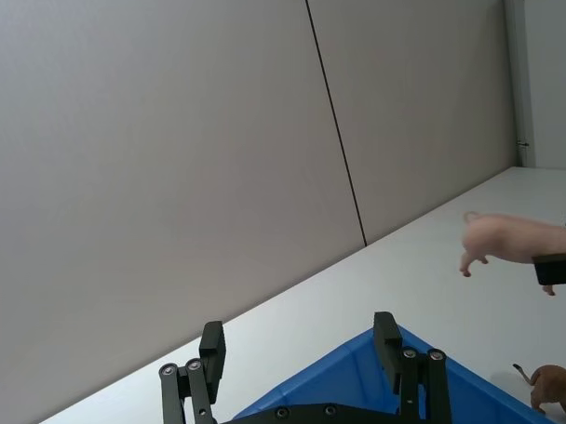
Pixel (221, 198) is how far from pixel (129, 298), in cm? Answer in JSON. Answer: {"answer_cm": 18}
Between pixel (138, 412) and pixel (337, 108), what's the distance, in cm? Answer in JSON. Answer: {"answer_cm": 50}
Between pixel (138, 412) and pixel (221, 198), which is further from where the shot was taken? Answer in JSON. Answer: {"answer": "pixel (221, 198)"}
Is distance camera to pixel (129, 298) smaller than 20cm? Answer in JSON. Answer: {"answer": false}
how far between pixel (66, 208) and pixel (185, 25)
I need it in cm. Answer in JSON. Answer: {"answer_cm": 28}
How far into the scene is pixel (66, 208), counting from the camera, in cm? Answer in JSON. Answer: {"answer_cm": 44}
Give me the depth of pixel (103, 396). I need it in cm. Answer in JSON. Answer: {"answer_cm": 47}
